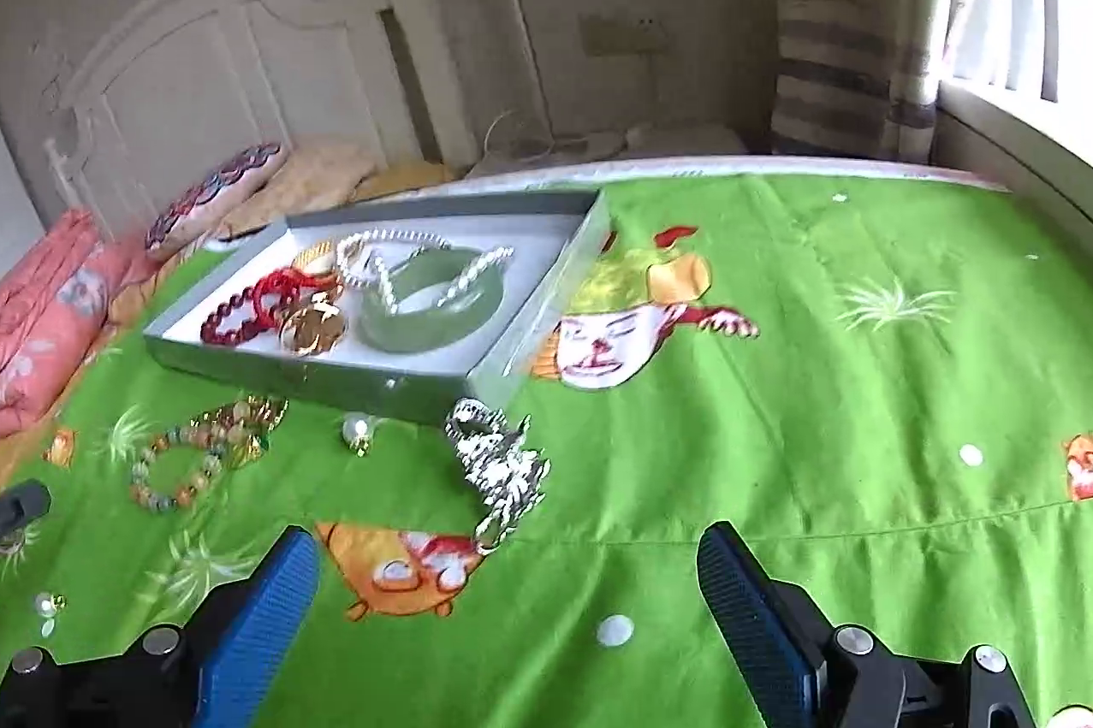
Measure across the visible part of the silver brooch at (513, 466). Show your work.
Physical span ≈ 2.9 cm
Opposite edges: (466, 479), (544, 458)
Span in pixels = √((544 − 466)² + (479 − 458)²) = 81 px
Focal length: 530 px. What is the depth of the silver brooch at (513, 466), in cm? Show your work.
Distance = focal length × physical span ÷ span in pixels = 530 × 2.9 ÷ 81 = 19.0 cm
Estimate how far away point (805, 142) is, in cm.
60.2
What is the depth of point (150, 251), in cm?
91.2
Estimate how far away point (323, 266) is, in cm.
36.9
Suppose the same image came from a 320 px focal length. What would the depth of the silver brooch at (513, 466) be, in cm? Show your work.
Distance = focal length × physical span ÷ span in pixels = 320 × 2.9 ÷ 81 = 11.5 cm
